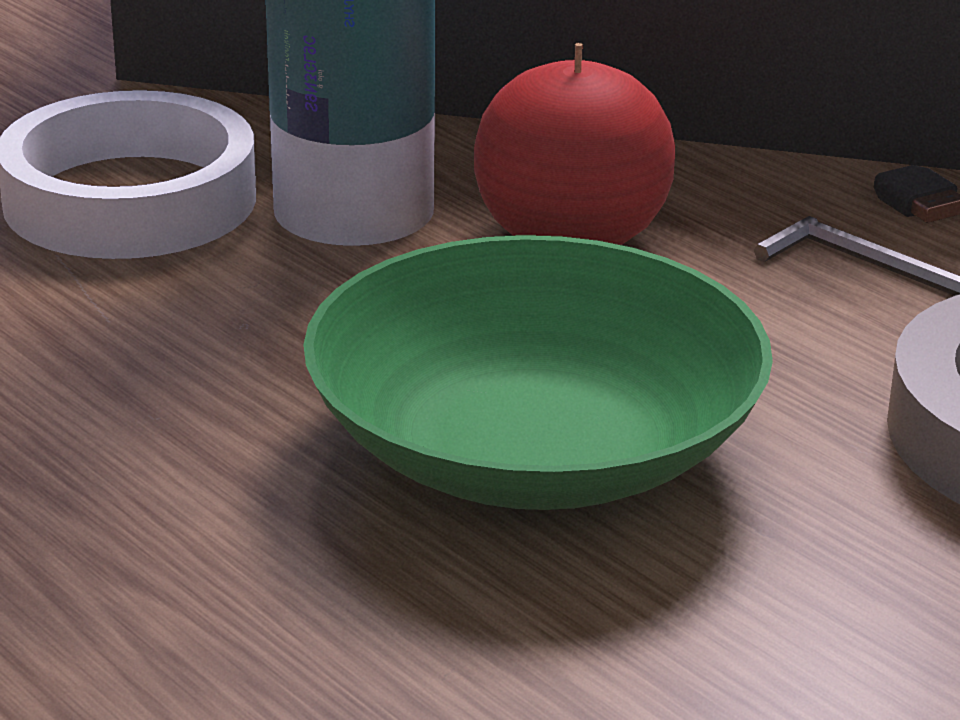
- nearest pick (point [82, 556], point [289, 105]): point [82, 556]
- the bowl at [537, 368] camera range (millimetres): 717
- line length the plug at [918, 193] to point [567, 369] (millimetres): 183
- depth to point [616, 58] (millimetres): 870
